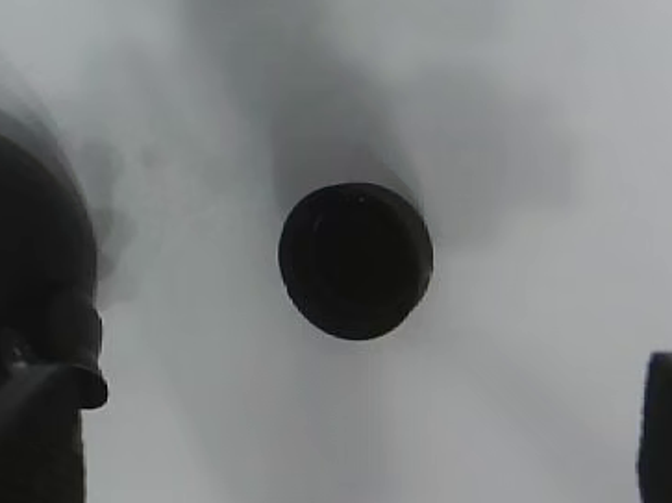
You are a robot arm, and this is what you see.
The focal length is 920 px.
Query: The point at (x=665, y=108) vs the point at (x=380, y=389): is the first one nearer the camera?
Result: yes
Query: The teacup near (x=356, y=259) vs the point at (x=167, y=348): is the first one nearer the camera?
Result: yes
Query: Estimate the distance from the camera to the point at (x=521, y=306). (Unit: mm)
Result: 321 millimeters
